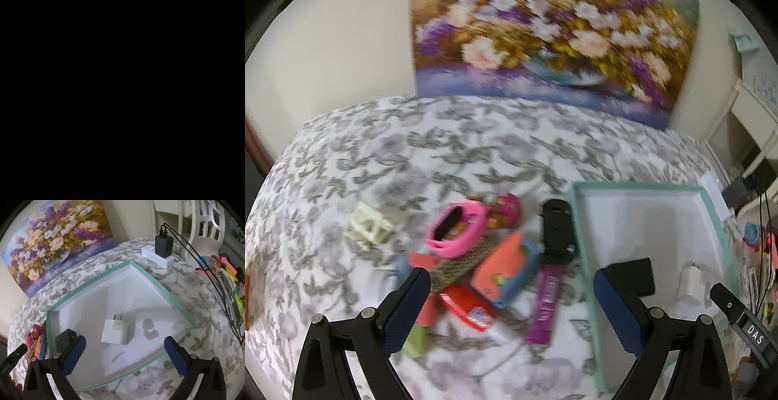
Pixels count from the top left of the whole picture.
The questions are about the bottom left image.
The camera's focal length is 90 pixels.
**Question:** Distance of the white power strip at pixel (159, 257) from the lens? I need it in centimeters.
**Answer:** ~24.3 cm

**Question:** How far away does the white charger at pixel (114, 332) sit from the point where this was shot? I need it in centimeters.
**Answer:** ~15.4 cm

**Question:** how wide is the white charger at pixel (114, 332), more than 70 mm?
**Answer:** no

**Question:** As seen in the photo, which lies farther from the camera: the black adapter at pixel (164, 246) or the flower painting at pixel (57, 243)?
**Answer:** the flower painting

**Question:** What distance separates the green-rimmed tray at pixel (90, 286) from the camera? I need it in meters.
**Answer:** ~0.245 m

